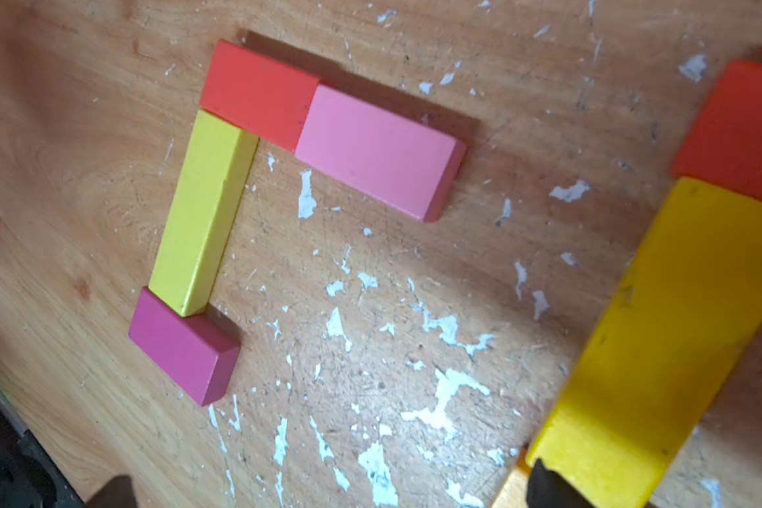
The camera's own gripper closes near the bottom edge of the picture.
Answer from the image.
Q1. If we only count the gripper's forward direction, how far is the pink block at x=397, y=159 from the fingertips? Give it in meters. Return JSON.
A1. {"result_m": 0.091}

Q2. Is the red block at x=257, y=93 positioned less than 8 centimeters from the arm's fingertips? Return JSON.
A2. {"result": false}

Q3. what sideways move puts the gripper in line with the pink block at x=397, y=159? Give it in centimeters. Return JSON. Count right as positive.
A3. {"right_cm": 2.1}

